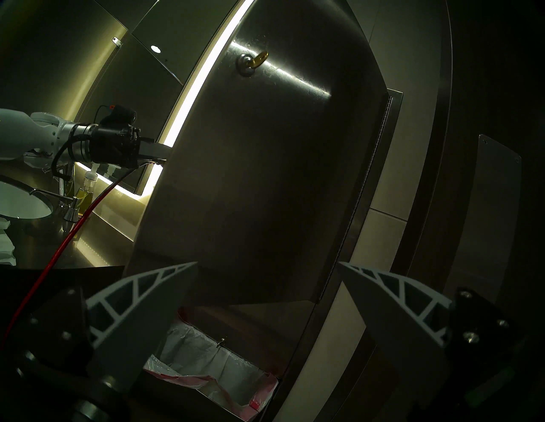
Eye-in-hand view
Assess if the surface at (323, 398) is at a larger distance from the camera than the surface at (187, 378).
=> no
i need the depth for the surface at (101, 253)
Answer in cm.
=> 53.0 cm
How far is the surface at (233, 328) from me, looking through this camera? Answer in cm.
=> 55.5 cm
Measure how far the surface at (233, 328) and the surface at (100, 234) are from each other. Answer in cm.
=> 51.4 cm
Find the depth of the surface at (348, 341). Answer in cm.
=> 40.8 cm
From the camera's point of view, how much farther is the surface at (100, 234) than the surface at (407, 93)? Answer in cm.
=> 15.1 cm
Measure the surface at (348, 341) to the surface at (187, 378), straight line. Answer in cm.
=> 45.2 cm
